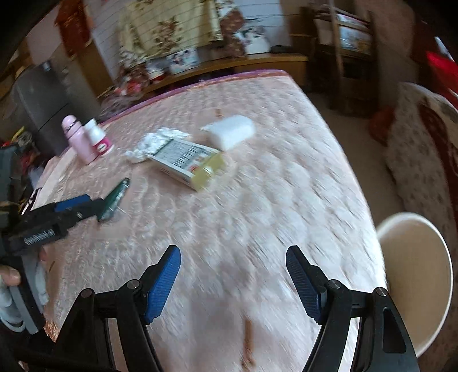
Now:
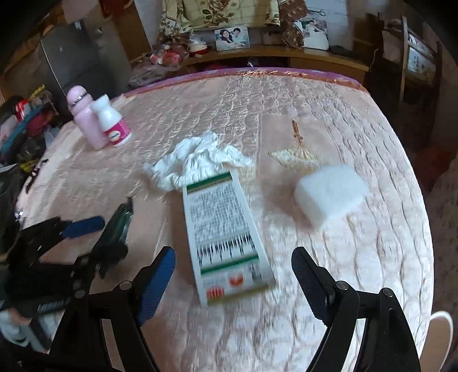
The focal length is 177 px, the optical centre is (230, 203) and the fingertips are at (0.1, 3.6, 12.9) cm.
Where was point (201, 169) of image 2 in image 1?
[159, 141]
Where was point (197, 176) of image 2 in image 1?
[158, 146]
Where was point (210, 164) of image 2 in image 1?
[163, 138]
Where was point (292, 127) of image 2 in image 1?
[217, 112]
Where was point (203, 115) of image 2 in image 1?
[161, 122]
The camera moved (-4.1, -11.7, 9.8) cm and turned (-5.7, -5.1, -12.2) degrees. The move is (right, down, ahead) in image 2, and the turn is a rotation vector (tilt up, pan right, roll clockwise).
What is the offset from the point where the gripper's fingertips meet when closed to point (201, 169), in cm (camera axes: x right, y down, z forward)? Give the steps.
In image 1: (159, 141)
Lens distortion: too large to triangulate
Depth ~ 15.9 cm
Right of the camera = (x - centre x) * depth / focal length = (201 - 230) * 15.9 / 177 = -2.6 cm
Down from the camera = (y - centre y) * depth / focal length = (169 - 203) * 15.9 / 177 = -3.1 cm
From the fingertips = (right, down, depth) - fingertips = (-2.6, -3.1, 15.9) - (0.1, 3.6, 12.9) = (-2.7, -6.7, 3.0) cm
Is that point where the fingertips would close? no
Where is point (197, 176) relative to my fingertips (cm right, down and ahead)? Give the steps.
In image 1: (158, 146)
Lens distortion: too large to triangulate
Depth ~ 15.7 cm
Right of the camera = (x - centre x) * depth / focal length = (197 - 230) * 15.7 / 177 = -2.9 cm
Down from the camera = (y - centre y) * depth / focal length = (176 - 203) * 15.7 / 177 = -2.4 cm
From the fingertips = (right, down, depth) - fingertips = (-2.9, -2.4, 15.7) - (0.1, 3.6, 12.9) = (-3.0, -6.0, 2.8) cm
Is that point where the fingertips would close? no
